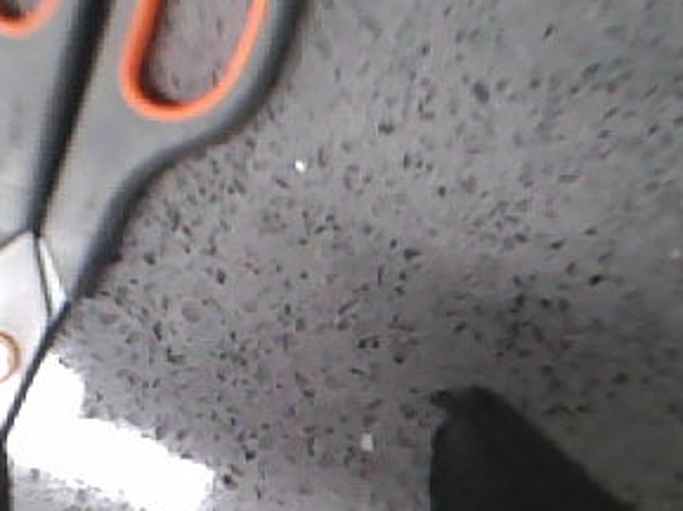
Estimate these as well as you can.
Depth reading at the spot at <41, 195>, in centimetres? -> 22.0
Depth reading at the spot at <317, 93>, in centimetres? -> 22.6
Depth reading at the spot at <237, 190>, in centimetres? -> 22.6
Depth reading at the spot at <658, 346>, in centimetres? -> 22.8
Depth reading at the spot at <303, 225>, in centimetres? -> 22.6
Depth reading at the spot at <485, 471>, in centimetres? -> 9.9
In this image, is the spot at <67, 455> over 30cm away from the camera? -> No.
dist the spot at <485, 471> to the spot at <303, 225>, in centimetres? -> 13.1
